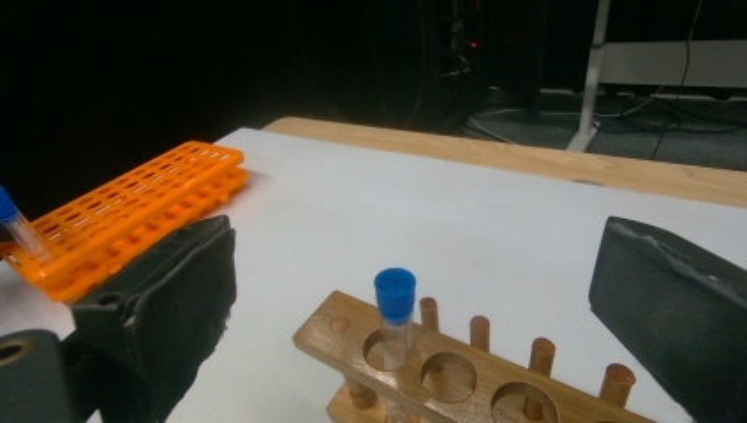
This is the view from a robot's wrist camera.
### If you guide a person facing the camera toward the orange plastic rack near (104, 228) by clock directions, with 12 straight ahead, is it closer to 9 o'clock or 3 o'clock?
3 o'clock

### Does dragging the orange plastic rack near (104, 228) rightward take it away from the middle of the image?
No

